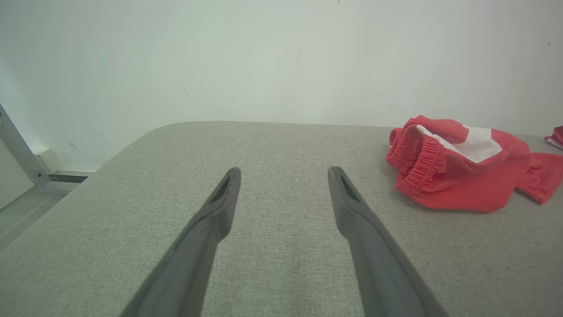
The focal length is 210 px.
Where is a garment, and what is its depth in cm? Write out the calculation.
Location: (464, 164)
Opposite edges: (469, 209), (479, 127)
Size in the image = √((479 − 469)² + (209 − 127)²) = 83 px
Physical size ≈ 9.3 cm
Distance from the camera = focal length × physical size ÷ size in the image = 210 × 9.3 ÷ 83 = 23.5 cm
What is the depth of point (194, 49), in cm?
56.2
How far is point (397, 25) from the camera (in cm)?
51.4
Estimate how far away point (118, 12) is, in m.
0.523
